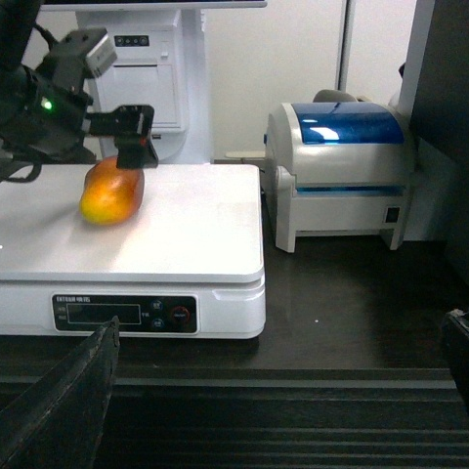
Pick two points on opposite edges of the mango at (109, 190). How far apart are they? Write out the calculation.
Real span ≈ 6.0 cm
Edge pixels: (84, 185), (142, 198)
Apparent span = sqrt((142 - 84)^2 + (198 - 185)^2) = 59 px
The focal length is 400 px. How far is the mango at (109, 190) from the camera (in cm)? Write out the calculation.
Depth = focal length * real span / apparent span = 400 * 6.0 / 59 = 40.7 cm
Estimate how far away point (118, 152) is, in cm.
35.2
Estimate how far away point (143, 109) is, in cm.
34.0
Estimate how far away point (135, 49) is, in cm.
54.5
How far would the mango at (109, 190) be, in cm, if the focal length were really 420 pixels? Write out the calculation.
Depth = focal length * real span / apparent span = 420 * 6.0 / 59 = 42.7 cm
